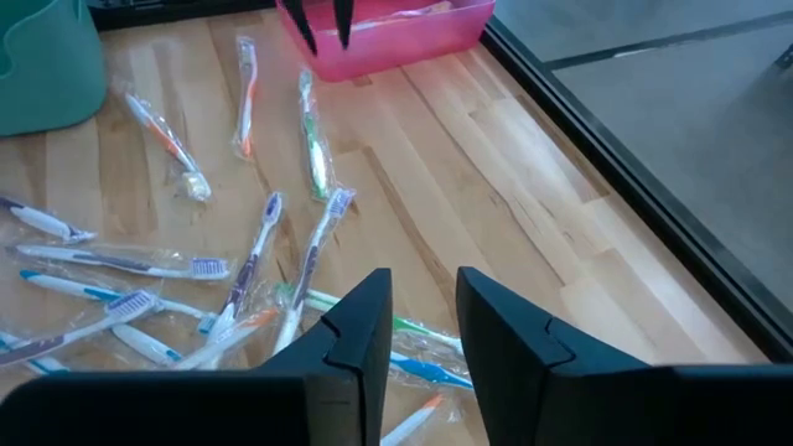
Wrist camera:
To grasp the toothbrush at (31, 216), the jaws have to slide left.
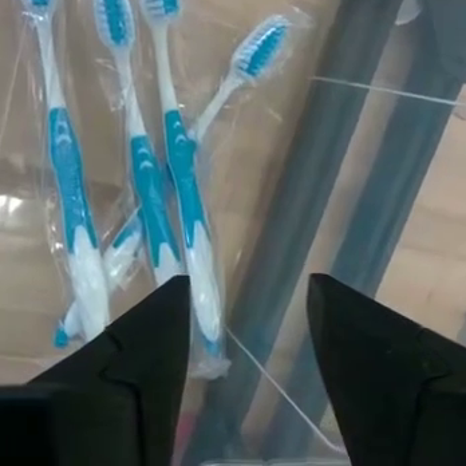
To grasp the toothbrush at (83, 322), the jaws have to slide left.
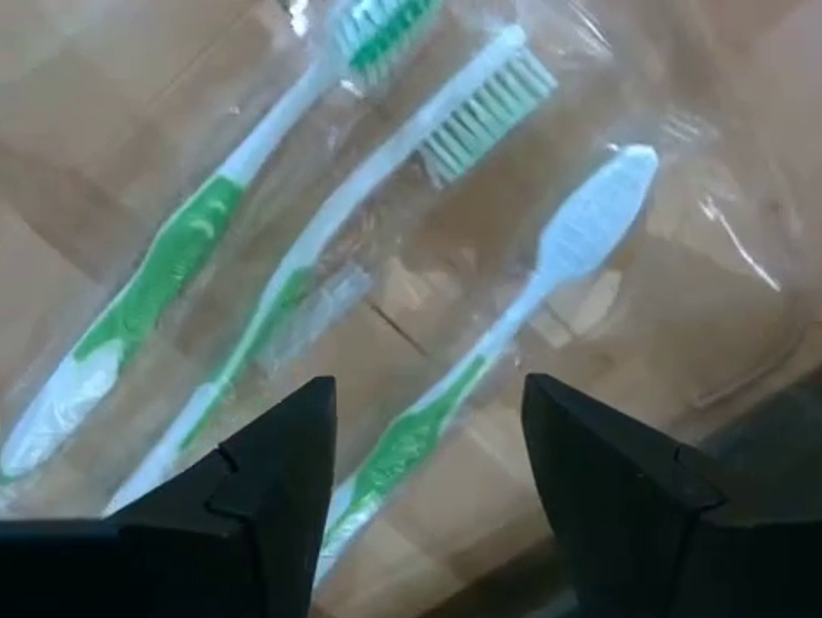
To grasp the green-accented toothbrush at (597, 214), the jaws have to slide right.
